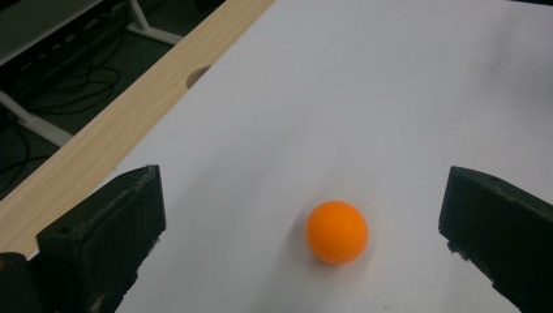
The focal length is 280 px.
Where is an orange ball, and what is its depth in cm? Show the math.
Position in the image: (337, 230)
Endpoints: (337, 201), (337, 264)
Size in the image = 264 - 201 = 63 px
Real size ~ 3.8 cm
Depth = focal length * real size / size in the image = 280 * 3.8 / 63 = 16.9 cm
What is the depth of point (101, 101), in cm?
133.6
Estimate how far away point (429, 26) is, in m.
0.33
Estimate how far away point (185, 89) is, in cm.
33.8
